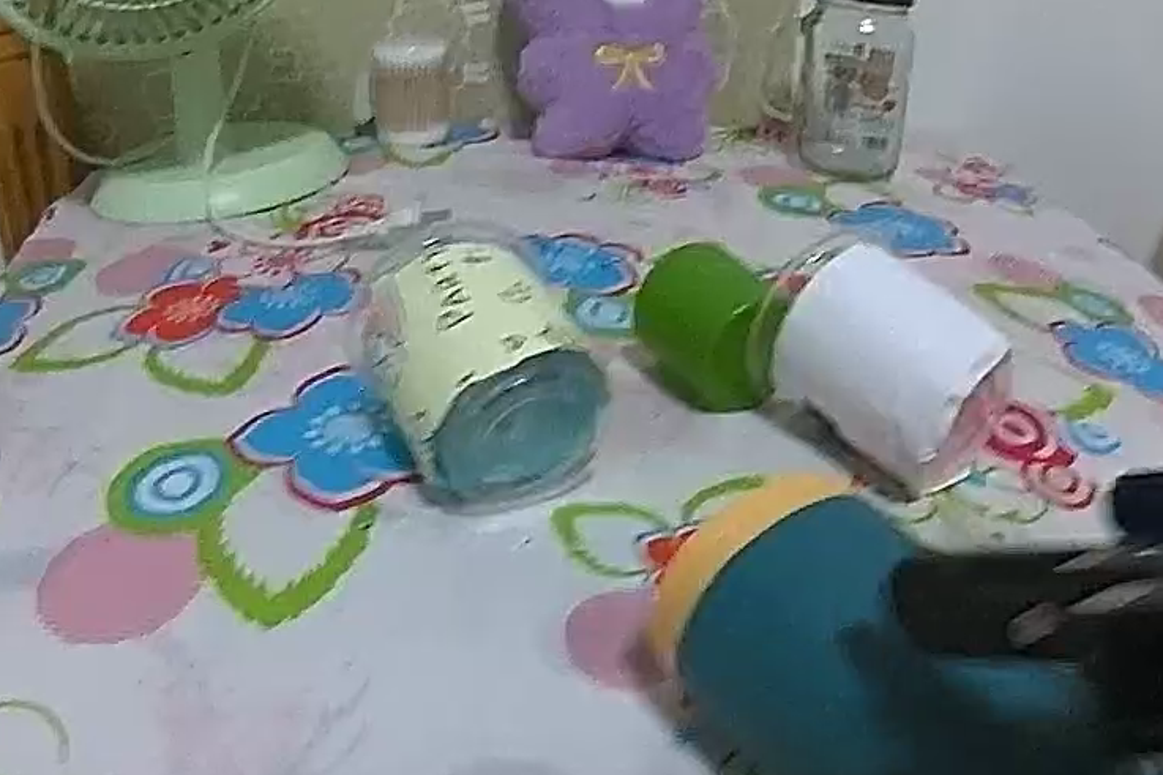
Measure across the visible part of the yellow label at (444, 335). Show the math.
Real size ≈ 6.0 cm
Edge pixels: (378, 380), (535, 275)
Apparent size = √((535 - 378)² + (380 - 275)²) = 189 px
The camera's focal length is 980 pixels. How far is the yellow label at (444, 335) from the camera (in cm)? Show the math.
Distance from the camera = focal length · real size / apparent size = 980 · 6.0 / 189 = 31.1 cm
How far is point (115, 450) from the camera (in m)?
0.34
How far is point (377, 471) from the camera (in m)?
0.33
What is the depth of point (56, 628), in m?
0.26
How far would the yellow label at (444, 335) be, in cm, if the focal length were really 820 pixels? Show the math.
Distance from the camera = focal length · real size / apparent size = 820 · 6.0 / 189 = 26.0 cm
